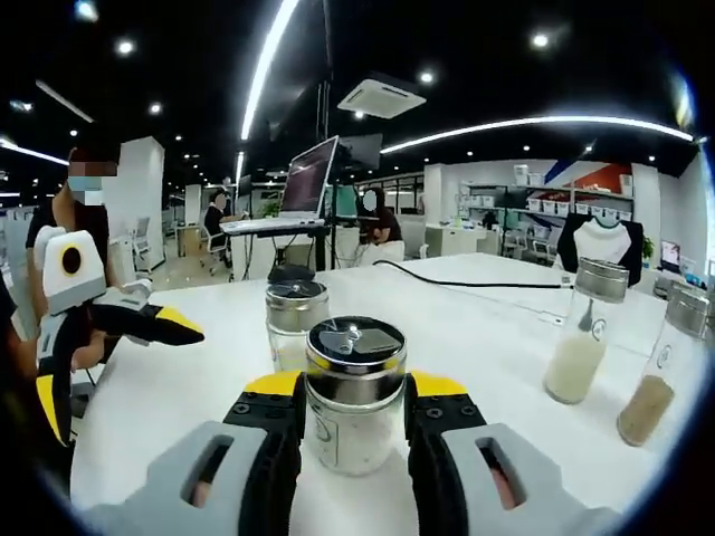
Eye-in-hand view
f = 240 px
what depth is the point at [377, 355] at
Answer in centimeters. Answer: 9 centimeters.
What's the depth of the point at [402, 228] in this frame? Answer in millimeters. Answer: 2643 millimeters.
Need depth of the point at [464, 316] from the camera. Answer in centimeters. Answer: 32 centimeters.
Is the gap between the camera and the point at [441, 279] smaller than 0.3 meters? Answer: No.
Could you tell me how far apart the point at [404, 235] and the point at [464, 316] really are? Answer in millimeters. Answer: 2389 millimeters.
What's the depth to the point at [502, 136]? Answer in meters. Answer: 3.55 meters.
